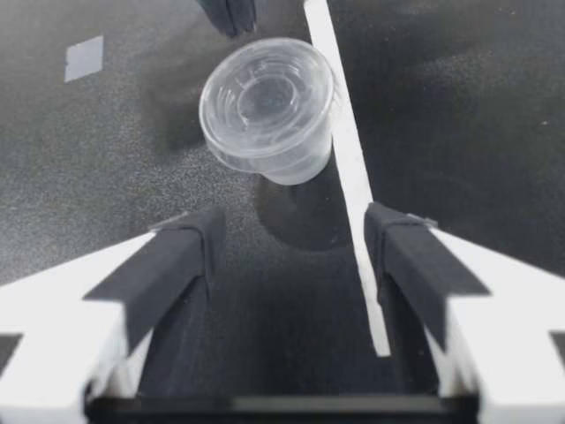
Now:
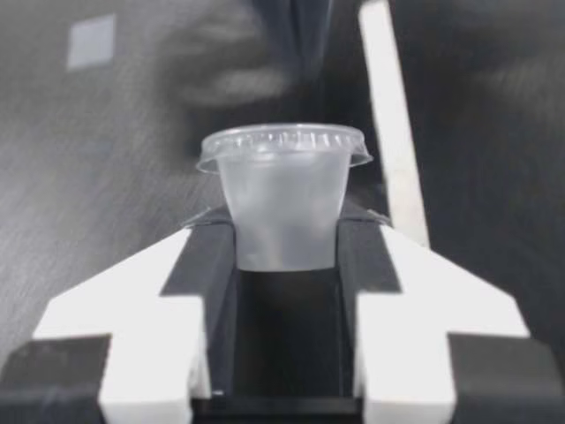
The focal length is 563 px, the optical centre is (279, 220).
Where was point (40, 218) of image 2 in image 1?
[42, 206]
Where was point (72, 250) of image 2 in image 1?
[70, 229]
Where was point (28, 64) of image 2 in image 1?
[31, 81]
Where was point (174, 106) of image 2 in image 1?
[154, 104]
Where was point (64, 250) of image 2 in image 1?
[63, 230]
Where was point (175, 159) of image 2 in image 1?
[155, 147]
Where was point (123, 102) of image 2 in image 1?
[111, 105]
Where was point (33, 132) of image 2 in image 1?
[36, 137]
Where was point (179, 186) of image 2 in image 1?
[159, 169]
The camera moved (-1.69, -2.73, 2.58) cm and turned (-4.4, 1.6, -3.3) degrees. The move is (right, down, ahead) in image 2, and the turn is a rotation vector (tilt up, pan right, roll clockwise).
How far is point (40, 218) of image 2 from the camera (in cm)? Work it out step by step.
Same point in image 1: (42, 206)
Lens distortion: small
Corrected for the turn = (42, 206) rotated by (4.4, -1.6, 3.3) degrees = (24, 148)
Shift in y = 148 − 218 = -70 px
Pixels from centre = 148 − 220 = -72 px
Depth = (focal length × move down − pixels from centre × move ahead) ÷ shift = (563 × (-2.73) − (-72) × 2.58) ÷ (-70) = (-1536.99 − (-185.76)) ÷ (-70) = -1351.23 ÷ (-70) = 19.3 cm
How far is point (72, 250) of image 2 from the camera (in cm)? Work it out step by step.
Same point in image 1: (70, 229)
Lens distortion: small
Corrected for the turn = (70, 229) rotated by (4.4, -1.6, 3.3) degrees = (52, 173)
Shift in y = 173 − 250 = -77 px
Pixels from centre = 173 − 220 = -47 px
Depth = (focal length × move down − pixels from centre × move ahead) ÷ shift = (563 × (-2.73) − (-47) × 2.58) ÷ (-77) = (-1536.99 − (-121.26)) ÷ (-77) = -1415.73 ÷ (-77) = 18.4 cm
